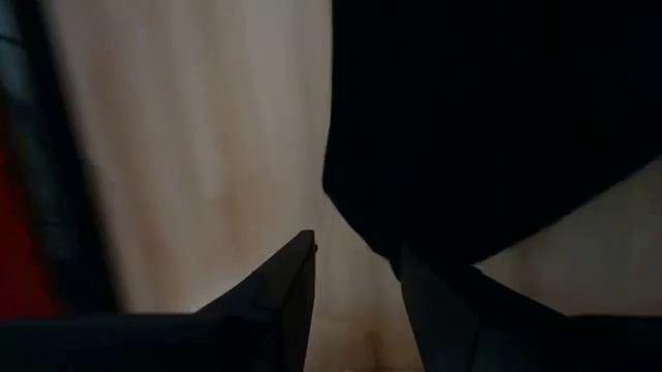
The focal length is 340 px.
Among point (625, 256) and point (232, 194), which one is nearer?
point (625, 256)

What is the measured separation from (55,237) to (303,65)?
0.260 metres

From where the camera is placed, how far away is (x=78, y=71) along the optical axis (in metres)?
0.238

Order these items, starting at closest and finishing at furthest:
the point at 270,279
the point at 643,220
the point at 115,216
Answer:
the point at 270,279 → the point at 643,220 → the point at 115,216

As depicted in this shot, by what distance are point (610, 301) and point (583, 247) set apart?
20 millimetres

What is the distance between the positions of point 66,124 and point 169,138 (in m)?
0.120

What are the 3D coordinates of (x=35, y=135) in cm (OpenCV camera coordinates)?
(-23.0, -4.1, 25.6)

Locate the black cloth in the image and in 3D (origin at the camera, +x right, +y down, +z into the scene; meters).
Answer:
(486, 124), at (0.053, -0.023, 0.116)

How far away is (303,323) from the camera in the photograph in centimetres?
8.0

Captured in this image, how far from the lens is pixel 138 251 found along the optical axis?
256 millimetres

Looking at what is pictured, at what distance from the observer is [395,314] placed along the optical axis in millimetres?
155

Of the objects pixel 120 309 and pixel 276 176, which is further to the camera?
pixel 120 309

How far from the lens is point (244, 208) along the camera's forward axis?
0.616ft

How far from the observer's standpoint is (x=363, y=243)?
15.5cm

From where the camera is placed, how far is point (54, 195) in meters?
0.263

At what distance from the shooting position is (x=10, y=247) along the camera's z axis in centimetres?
24.8

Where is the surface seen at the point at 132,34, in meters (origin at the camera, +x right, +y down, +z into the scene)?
(-0.120, -0.093, 0.199)

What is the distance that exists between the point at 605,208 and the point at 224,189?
6.79 inches
